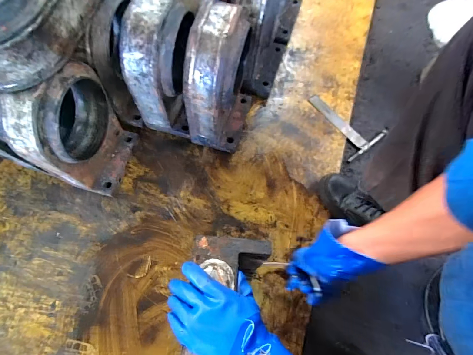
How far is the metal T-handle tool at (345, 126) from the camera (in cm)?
78.5
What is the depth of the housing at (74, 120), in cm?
60.8
